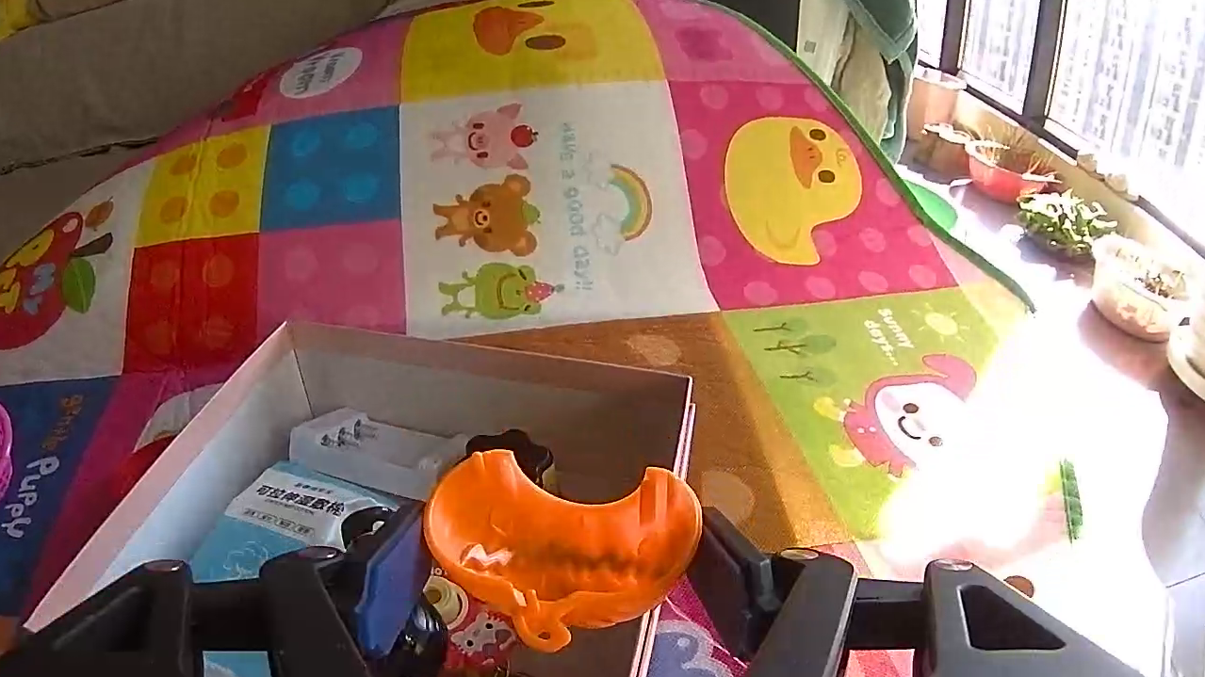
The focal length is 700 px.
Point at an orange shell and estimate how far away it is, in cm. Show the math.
Pixel: (562, 540)
Edge pixels: (424, 540), (685, 569)
Apparent size = sqrt((685 - 424)^2 + (569 - 540)^2) = 263 px
Actual size ≈ 4.7 cm
Distance = focal length * actual size / apparent size = 700 * 4.7 / 263 = 12.5 cm
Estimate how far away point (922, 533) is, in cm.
30.4
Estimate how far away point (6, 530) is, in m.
0.29
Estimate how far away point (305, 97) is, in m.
0.51
